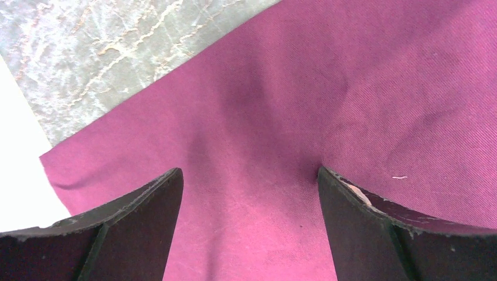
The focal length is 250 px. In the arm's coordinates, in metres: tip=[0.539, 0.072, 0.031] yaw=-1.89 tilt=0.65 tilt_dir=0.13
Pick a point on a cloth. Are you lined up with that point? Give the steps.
Cloth: at (346, 85)
Spot straight below the gripper: (255, 165)
Offset right in the image ≈ 0.049 m
Offset up in the image ≈ 0.051 m
Image right, in the arm's axes = (cos(yaw), sin(yaw)) = (cos(-1.89), sin(-1.89)) = (-0.314, -0.949)
Image up, in the arm's axes = (-sin(yaw), cos(yaw)) = (0.949, -0.314)
Move = offset right × image right + offset up × image up = 0.049 × (-0.314, -0.949) + 0.051 × (0.949, -0.314) = (0.033, -0.063) m
Goal = tip + move = (0.539, 0.072) + (0.033, -0.063) = (0.572, 0.009) m
Length of the move = √(0.033² + (-0.063)²) = 0.071 m
Lined up (within 0.02 m)? 0.071 ≥ 0.02, so no
